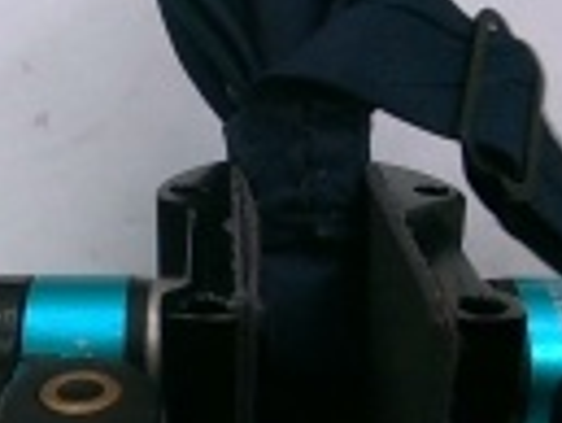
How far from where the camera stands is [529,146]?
0.288 ft

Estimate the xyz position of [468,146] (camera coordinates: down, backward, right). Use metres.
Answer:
(-0.006, -0.086, 0.016)

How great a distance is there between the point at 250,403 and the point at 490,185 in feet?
0.109

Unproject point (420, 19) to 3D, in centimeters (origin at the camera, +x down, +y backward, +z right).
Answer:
(-1.8, -8.8, 1.3)

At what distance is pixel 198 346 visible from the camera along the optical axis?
0.259 feet

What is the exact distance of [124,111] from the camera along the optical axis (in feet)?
0.574

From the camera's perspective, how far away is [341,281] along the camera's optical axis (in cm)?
9.1

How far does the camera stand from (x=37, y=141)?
17.4cm

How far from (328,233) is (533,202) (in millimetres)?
22

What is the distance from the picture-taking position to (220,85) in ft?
0.311

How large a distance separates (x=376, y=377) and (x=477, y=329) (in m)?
0.015

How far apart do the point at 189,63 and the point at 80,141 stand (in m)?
0.081

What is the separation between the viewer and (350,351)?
91 mm

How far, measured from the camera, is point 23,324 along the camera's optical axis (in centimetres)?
8.1

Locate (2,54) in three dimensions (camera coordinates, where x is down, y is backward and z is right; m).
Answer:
(-0.031, -0.181, -0.055)

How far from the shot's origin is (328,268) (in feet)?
0.296
